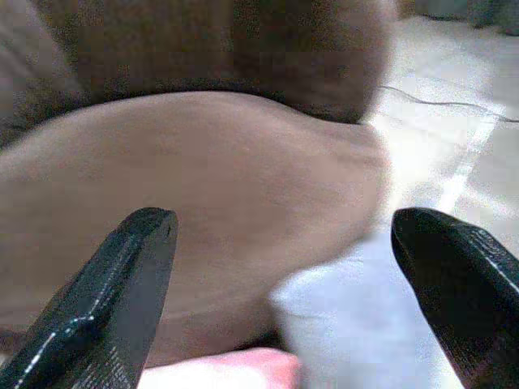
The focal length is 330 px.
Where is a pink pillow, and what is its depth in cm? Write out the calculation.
Pixel: (255, 368)
Edge pixels: (152, 368), (298, 368)
Size in pixels = 298 - 152 = 146 px
Real size: about 18.5 cm
Distance from the camera = focal length * real size / size in pixels = 330 * 18.5 / 146 = 41.8 cm
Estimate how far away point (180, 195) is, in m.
0.411
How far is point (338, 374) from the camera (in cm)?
37.1
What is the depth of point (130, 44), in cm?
64.0
